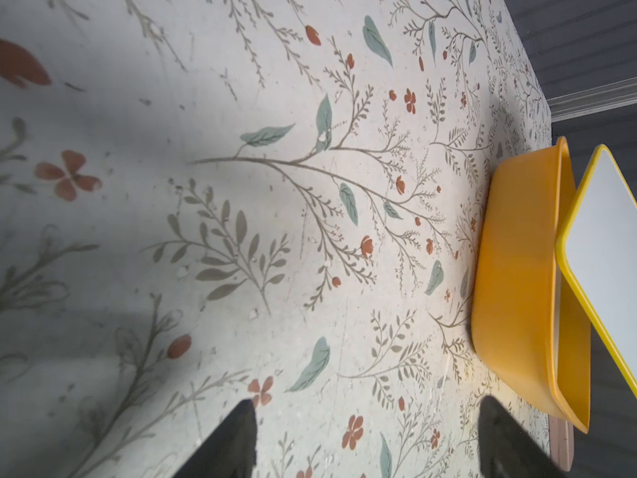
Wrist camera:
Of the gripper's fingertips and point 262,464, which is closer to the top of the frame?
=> The gripper's fingertips are closer to the top edge than point 262,464.
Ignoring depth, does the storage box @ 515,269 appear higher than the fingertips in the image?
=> Yes.
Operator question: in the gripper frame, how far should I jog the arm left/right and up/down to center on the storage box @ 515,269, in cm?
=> Shift 13 cm right and 6 cm down.
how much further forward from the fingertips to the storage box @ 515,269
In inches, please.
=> 7 in or so.
